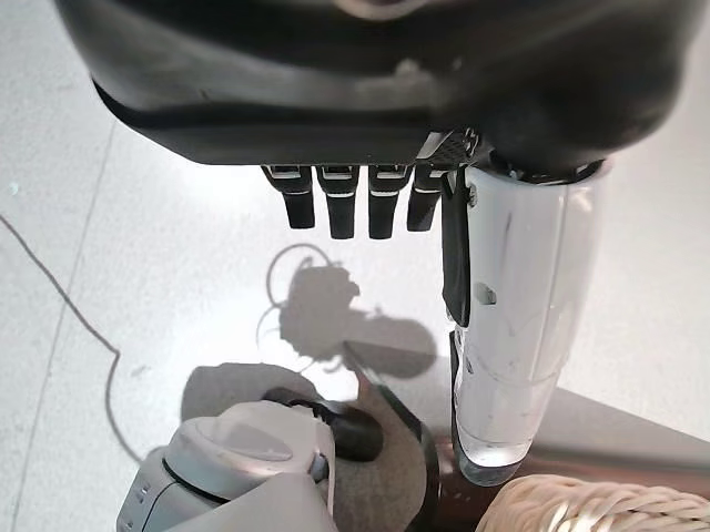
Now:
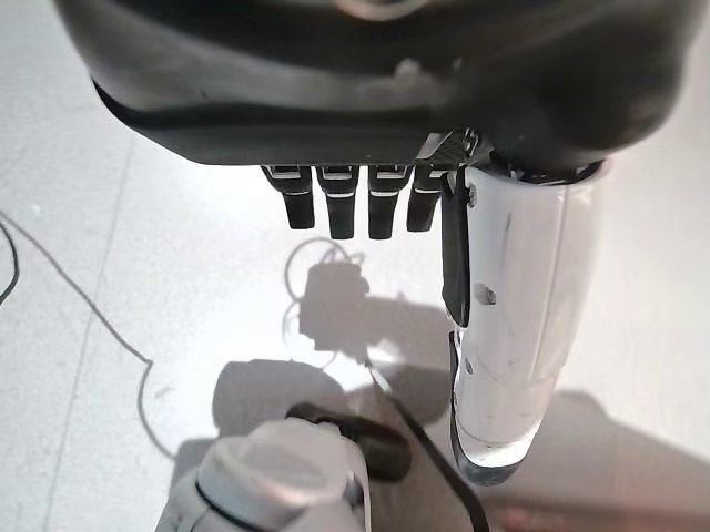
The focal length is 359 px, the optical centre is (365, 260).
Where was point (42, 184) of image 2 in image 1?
[21, 162]
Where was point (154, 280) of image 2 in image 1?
[133, 260]
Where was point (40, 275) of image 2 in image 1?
[14, 252]
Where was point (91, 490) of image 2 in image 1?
[64, 467]
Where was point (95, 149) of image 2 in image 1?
[76, 128]
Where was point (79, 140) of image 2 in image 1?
[59, 119]
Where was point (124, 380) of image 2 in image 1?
[100, 359]
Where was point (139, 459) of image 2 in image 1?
[113, 437]
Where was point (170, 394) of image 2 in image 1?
[147, 372]
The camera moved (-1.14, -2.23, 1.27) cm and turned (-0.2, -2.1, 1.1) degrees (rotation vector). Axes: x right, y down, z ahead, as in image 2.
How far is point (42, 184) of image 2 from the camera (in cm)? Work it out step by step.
Match in image 1: (21, 162)
Lens distortion: small
Without the rotation = (21, 162) rotated by (0.2, 2.1, -1.1) degrees = (43, 170)
Parallax in y = 170 - 184 = -14 px
Pixels from centre = 170 - 260 = -90 px
Depth = (focal length * move down - pixels from centre * move ahead) / parallax = (359 * (-2.23) - (-90) * 1.27) / (-14) = (-800.57 - (-114.3)) / (-14) = -686.27 / (-14) = 49.0 cm
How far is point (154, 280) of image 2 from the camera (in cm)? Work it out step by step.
Match in image 1: (133, 260)
Lens distortion: small
Without the rotation = (133, 260) rotated by (0.2, 2.1, -1.1) degrees = (151, 263)
Parallax in y = 263 - 280 = -17 px
Pixels from centre = 263 - 260 = 3 px
Depth = (focal length * move down - pixels from centre * move ahead) / parallax = (359 * (-2.23) - 3 * 1.27) / (-17) = (-800.57 - 3.81) / (-17) = -804.38 / (-17) = 47.3 cm
